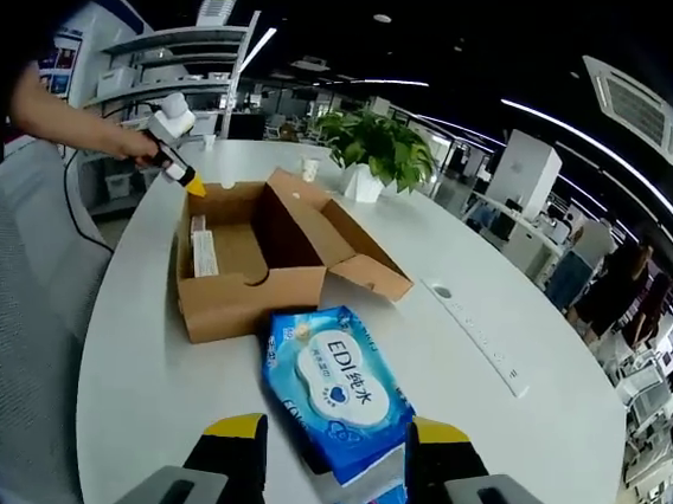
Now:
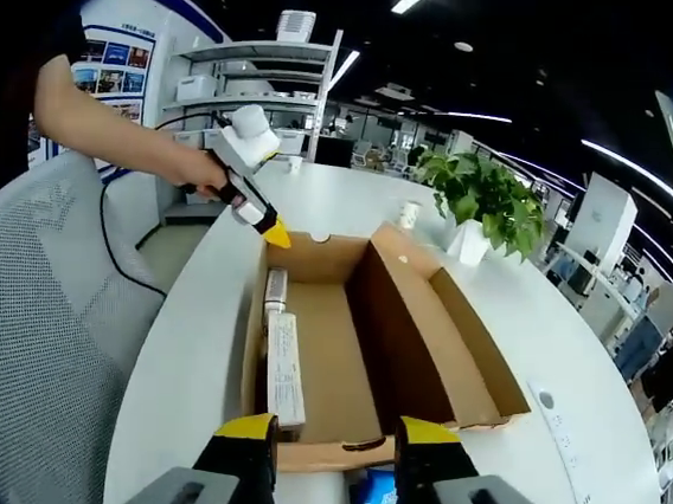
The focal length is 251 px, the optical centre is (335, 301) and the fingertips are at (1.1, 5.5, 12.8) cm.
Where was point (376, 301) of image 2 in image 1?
[275, 230]
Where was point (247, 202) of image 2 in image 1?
[173, 164]
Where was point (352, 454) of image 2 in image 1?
[254, 292]
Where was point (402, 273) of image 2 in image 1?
[295, 206]
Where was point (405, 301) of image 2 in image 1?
[298, 223]
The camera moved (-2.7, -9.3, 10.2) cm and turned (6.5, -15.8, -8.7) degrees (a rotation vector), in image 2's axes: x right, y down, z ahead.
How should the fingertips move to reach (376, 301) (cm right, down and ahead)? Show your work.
Same point in image 1: (275, 230)
Lens distortion: too large to triangulate
Depth ≈ 31.9 cm
Right of the camera = (x − centre x) × depth / focal length = (376 − 335) × 31.9 / 251 = 5.2 cm
Down from the camera = (y − centre y) × depth / focal length = (301 − 301) × 31.9 / 251 = 0.0 cm
Offset = (right, down, depth) − fingertips = (5.2, 0.0, 31.9) − (1.1, 5.5, 12.8) = (4.1, -5.5, 19.1) cm
Is that point where the fingertips would close? no
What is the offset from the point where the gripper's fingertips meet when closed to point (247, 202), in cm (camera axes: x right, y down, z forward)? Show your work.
Same point in image 1: (173, 164)
Lens distortion: too large to triangulate
Depth ≈ 27.0 cm
Right of the camera ≈ -10.6 cm
Down from the camera ≈ -11.8 cm
Offset = (right, down, depth) − fingertips = (-10.6, -11.8, 27.0) − (1.1, 5.5, 12.8) = (-11.7, -17.3, 14.2) cm
Is that point where the fingertips would close? no
